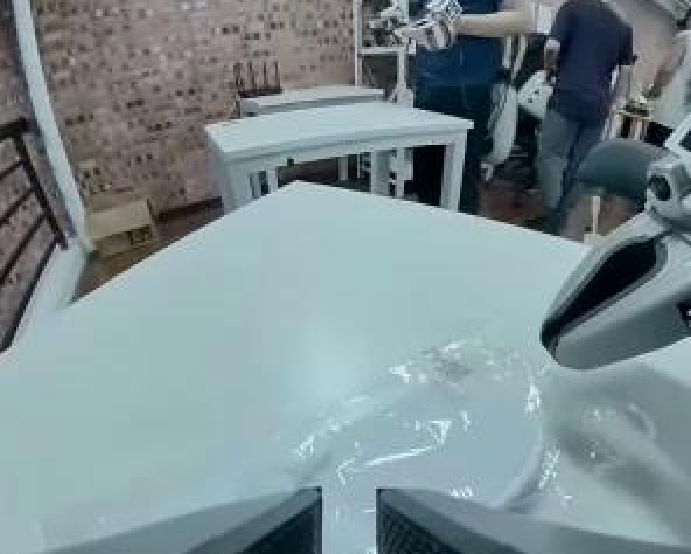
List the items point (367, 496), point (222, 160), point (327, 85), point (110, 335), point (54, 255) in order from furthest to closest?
point (327, 85), point (54, 255), point (222, 160), point (110, 335), point (367, 496)

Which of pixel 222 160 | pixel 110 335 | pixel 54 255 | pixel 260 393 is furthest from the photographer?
pixel 54 255

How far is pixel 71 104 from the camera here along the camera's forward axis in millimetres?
1813

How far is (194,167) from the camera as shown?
2387 mm

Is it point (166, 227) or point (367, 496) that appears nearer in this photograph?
point (367, 496)

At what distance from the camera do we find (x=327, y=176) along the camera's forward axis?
2.92 m

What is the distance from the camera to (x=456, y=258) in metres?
0.38

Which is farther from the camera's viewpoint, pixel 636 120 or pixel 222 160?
pixel 636 120

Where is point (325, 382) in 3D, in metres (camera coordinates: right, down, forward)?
(-0.014, 0.075, 0.245)

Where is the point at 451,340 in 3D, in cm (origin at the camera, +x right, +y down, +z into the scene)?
(8.5, 5.0, 27.3)

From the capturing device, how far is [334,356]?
0.27 m

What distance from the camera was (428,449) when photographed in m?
0.19

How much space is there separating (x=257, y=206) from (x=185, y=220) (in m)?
2.17

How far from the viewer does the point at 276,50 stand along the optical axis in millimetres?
2280

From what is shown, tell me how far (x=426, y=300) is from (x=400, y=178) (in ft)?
7.66

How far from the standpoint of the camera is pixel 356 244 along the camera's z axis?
0.41 meters

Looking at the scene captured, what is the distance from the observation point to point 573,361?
174 mm

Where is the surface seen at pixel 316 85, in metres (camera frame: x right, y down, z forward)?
(-0.218, -1.430, 2.523)

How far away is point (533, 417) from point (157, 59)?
8.670ft

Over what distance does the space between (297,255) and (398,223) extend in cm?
14.0

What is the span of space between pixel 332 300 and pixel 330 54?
2.72m

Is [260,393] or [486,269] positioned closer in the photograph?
[260,393]

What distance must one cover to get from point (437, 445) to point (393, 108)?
1.38 meters
